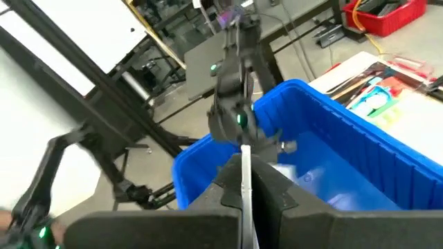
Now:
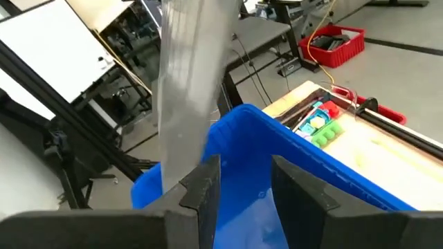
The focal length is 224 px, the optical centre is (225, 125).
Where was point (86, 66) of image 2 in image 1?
[118, 38]
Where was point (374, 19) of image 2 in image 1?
out of view
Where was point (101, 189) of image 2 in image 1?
[136, 158]
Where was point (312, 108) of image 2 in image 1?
[368, 84]
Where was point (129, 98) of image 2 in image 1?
[159, 70]
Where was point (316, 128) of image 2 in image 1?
[374, 109]
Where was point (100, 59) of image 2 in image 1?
[132, 30]
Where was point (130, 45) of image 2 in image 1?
[158, 16]
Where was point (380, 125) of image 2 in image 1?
out of view
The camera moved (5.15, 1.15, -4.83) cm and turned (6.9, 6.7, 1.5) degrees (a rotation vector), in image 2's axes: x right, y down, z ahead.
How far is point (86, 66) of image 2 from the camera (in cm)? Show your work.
Same point in image 1: (118, 38)
Lens distortion: small
Corrected for the turn = (118, 38) rotated by (-6.9, -6.7, -1.5) degrees = (87, 66)
Disparity in x = 87 - 86 = 1 px, too small to triangulate
Depth: about 279.6 cm
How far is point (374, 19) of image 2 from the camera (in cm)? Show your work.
Same point in image 1: out of view, so can't triangulate
Depth: about 264.4 cm
